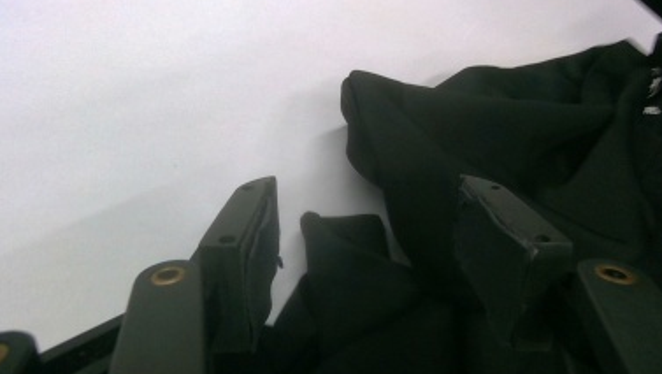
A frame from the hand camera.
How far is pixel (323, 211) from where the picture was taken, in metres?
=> 0.151
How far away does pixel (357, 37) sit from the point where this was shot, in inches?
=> 8.2
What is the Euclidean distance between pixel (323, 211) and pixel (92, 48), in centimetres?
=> 11.6
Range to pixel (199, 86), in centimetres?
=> 16.1
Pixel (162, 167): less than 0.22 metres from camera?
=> yes
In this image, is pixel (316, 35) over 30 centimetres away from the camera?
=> no
